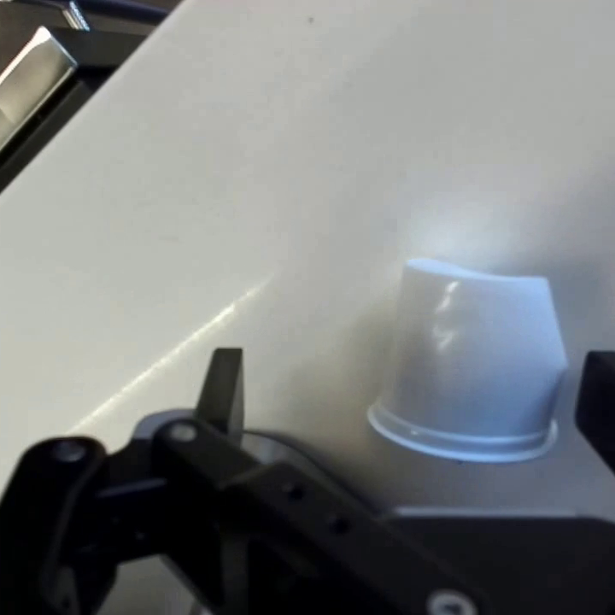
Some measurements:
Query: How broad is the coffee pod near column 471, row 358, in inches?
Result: roughly 1.8 in
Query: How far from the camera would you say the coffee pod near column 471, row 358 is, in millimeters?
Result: Close to 164 mm.
